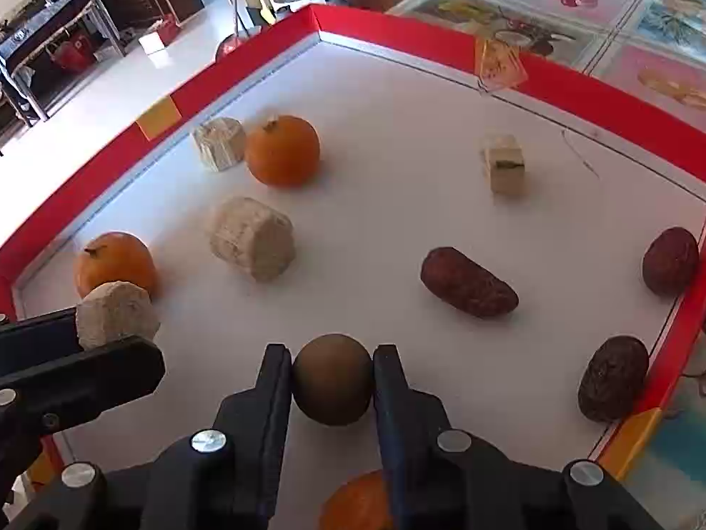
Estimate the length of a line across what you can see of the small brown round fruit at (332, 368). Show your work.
Real size ≈ 2.5 cm
Opposite edges: (331, 333), (334, 426)
Size in pixels = sqrt((334 - 331)^2 + (426 - 333)^2) = 93 px
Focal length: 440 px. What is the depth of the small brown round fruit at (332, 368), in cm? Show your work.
Depth = focal length * real size / size in pixels = 440 * 2.5 / 93 = 11.8 cm
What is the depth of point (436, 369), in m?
0.13
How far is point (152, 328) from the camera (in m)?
0.12
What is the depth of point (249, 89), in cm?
25.4
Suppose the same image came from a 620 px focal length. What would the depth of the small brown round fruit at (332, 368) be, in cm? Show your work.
Depth = focal length * real size / size in pixels = 620 * 2.5 / 93 = 16.7 cm
